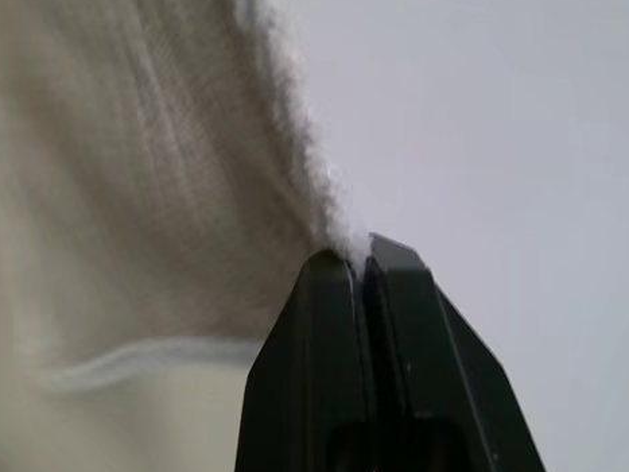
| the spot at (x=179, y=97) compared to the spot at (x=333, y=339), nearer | the spot at (x=333, y=339) |
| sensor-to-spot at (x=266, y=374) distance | 0.066m |
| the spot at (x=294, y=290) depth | 0.074m |
